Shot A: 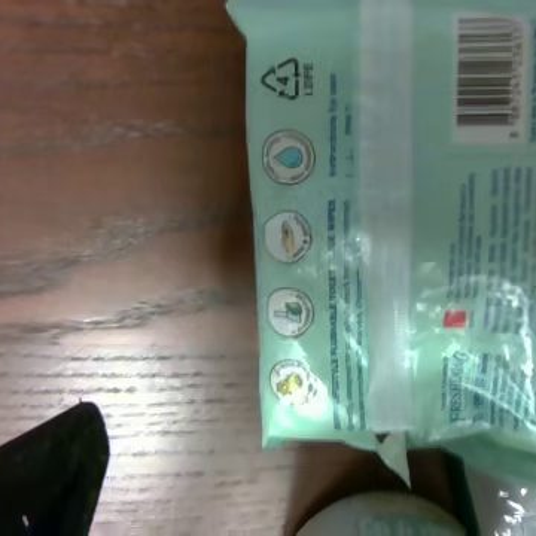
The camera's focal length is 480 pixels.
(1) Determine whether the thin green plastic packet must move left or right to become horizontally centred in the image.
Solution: left
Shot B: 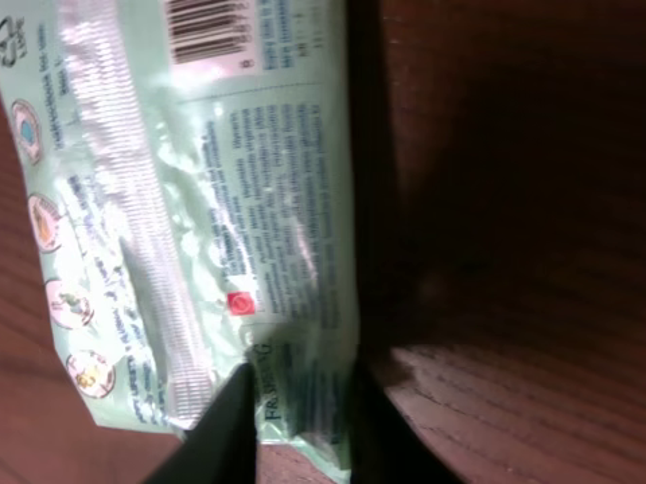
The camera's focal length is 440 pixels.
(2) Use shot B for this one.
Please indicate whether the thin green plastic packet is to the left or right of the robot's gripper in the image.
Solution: left
